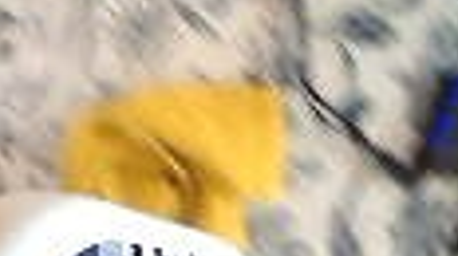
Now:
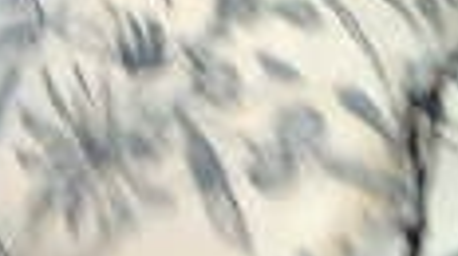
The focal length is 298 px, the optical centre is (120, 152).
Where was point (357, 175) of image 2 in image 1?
out of view
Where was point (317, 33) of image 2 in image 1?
out of view
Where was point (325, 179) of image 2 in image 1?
[234, 3]
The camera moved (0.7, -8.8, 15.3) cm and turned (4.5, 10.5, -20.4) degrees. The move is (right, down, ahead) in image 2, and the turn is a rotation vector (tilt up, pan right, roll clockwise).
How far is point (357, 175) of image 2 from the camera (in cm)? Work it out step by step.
Match in image 1: out of view, so can't triangulate
Depth: about 10.5 cm
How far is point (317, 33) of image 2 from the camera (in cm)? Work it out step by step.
Match in image 1: out of view, so can't triangulate
Depth: about 11.8 cm
